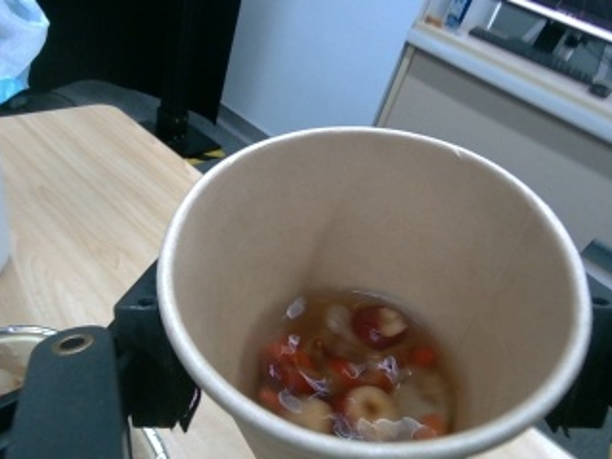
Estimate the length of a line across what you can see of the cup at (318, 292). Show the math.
Physical size ≈ 7.0 cm
Endpoints: (159, 292), (588, 292)
Size in the image = 588 - 159 = 429 px
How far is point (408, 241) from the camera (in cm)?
11.9
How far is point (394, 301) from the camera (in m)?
0.134
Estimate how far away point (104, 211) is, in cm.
47.3
